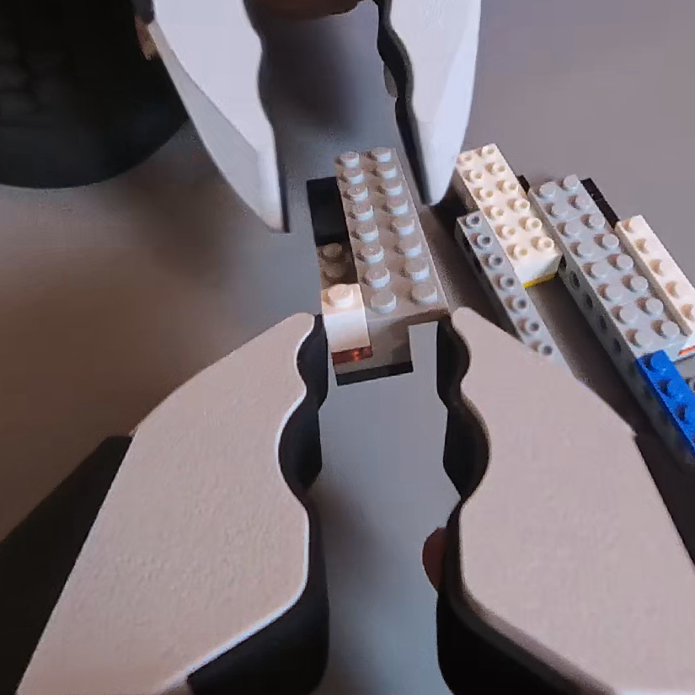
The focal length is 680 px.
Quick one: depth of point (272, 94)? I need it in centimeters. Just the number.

25.9

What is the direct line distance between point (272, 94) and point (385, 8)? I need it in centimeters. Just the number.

10.1

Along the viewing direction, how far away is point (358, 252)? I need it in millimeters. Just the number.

144

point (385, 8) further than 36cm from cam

nope

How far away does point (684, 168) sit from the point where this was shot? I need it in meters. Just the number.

0.229

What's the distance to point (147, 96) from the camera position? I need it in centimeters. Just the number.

24.0

